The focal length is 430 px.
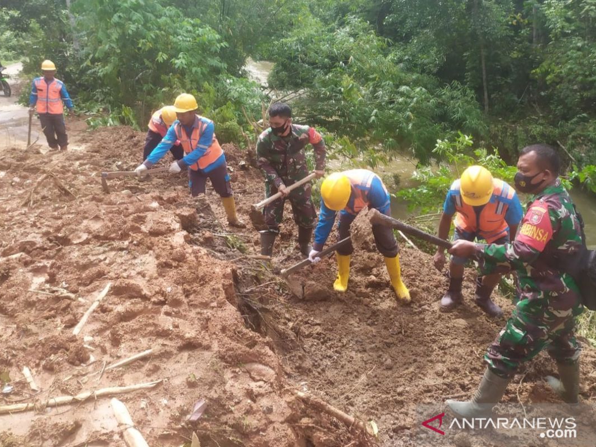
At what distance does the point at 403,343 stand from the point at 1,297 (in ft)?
10.3

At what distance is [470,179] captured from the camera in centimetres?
340

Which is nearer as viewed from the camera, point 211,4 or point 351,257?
point 351,257

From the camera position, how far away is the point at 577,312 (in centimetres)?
256

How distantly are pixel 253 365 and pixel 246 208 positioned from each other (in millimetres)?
3822

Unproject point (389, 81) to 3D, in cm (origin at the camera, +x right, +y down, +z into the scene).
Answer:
(228, -352, 1055)

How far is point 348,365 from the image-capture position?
3.46m

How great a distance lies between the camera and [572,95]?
1127cm

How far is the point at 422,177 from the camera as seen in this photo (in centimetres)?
642

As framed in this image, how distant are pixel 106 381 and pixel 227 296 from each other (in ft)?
3.38

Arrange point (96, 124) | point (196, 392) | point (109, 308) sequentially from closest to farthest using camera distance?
point (196, 392), point (109, 308), point (96, 124)

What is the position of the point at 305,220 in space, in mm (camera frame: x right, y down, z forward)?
(81, -33, 4679)

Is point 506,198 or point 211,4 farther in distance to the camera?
point 211,4

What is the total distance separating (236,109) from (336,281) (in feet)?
20.6

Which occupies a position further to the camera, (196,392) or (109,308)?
(109,308)

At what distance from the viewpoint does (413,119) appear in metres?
9.93

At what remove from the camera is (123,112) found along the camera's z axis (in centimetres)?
1009

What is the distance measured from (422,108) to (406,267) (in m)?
6.89

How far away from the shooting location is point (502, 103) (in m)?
13.3

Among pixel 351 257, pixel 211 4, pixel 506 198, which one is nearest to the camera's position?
pixel 506 198

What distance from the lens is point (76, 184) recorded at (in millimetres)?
5354

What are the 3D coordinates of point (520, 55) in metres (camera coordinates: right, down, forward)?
(6.67, -5.04, 12.62)

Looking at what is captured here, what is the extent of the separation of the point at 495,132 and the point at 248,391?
11887 mm
